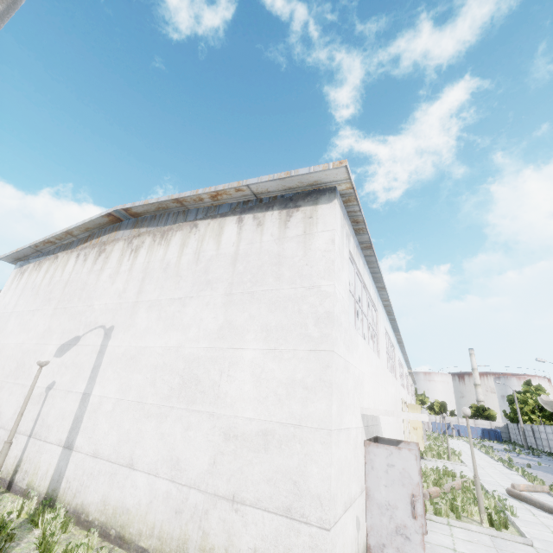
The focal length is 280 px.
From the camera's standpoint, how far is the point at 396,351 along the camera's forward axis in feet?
63.0

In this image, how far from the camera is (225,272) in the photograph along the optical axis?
7340 millimetres

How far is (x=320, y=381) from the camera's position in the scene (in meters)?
5.12

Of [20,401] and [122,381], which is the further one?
[20,401]

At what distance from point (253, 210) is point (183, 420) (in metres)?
5.52

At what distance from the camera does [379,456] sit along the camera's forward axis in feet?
22.0

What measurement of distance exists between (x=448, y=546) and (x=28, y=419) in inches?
487

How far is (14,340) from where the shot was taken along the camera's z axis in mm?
10867

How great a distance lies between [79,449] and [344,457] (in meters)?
6.59

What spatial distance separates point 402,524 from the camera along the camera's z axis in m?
6.05

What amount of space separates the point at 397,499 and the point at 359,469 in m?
1.14

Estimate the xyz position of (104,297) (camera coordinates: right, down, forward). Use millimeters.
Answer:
(-5782, 714, 9320)

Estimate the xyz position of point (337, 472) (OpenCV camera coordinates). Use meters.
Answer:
(1.05, 3.38, 4.78)

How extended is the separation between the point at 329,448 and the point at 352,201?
566 centimetres

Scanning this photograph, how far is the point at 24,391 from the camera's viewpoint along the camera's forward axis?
29.9ft

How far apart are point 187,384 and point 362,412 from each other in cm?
433

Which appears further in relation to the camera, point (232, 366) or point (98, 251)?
point (98, 251)

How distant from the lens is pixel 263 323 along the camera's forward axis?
617 centimetres

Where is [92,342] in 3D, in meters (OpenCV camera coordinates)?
(-5.75, 2.06, 8.62)

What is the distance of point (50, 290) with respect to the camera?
11234 millimetres

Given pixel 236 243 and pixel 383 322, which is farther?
pixel 383 322

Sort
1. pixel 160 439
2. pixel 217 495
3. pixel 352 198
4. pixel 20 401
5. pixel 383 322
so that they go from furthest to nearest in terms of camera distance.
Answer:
1. pixel 383 322
2. pixel 20 401
3. pixel 352 198
4. pixel 160 439
5. pixel 217 495

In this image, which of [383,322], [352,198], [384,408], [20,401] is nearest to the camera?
[352,198]
